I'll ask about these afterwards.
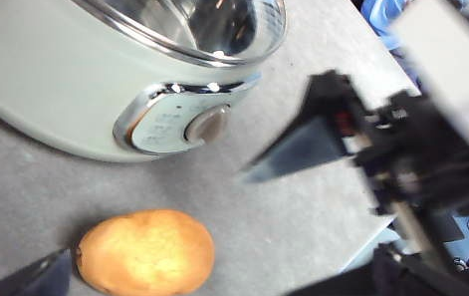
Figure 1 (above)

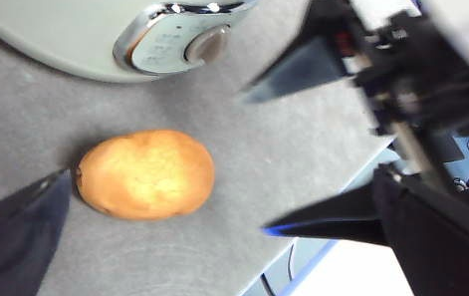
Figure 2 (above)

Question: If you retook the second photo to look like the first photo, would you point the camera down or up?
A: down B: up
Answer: B

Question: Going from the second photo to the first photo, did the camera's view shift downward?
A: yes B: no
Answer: B

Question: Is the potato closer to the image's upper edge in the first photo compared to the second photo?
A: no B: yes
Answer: A

